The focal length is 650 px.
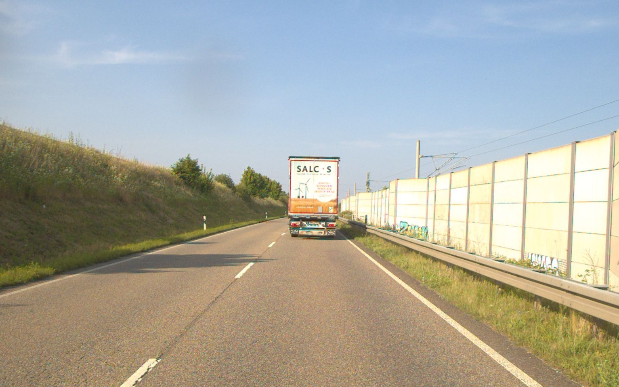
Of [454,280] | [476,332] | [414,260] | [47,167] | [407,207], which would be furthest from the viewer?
[407,207]

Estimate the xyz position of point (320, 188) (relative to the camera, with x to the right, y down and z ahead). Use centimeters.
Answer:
(55, -26, 3242)

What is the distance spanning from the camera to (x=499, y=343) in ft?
24.6

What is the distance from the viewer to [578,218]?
2263cm

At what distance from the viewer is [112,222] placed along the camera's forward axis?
31.6m

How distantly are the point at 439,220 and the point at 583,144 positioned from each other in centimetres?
2415

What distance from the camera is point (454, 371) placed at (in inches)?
248

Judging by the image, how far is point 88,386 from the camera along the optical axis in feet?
18.6

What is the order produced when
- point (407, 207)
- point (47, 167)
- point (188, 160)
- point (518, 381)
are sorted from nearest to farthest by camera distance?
point (518, 381)
point (47, 167)
point (407, 207)
point (188, 160)

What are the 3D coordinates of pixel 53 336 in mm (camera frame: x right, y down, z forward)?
(-3068, 1634, 7862)

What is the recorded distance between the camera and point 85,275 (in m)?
14.9

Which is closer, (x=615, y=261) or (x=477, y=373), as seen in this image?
(x=477, y=373)

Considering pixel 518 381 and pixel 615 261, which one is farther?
pixel 615 261

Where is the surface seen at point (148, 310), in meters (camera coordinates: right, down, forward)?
(-2.44, 1.68, 9.89)

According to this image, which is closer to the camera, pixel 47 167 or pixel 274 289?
pixel 274 289

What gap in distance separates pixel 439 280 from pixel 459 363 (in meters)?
7.10

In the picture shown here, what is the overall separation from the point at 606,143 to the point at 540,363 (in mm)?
16173

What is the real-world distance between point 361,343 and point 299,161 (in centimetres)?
2509

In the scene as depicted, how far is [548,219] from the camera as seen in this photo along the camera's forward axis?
82.8 feet

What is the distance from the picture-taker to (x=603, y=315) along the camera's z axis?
270 inches

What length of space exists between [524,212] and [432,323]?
2056 cm

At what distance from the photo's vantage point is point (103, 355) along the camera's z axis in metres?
6.84

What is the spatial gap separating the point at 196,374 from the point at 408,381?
2012 mm
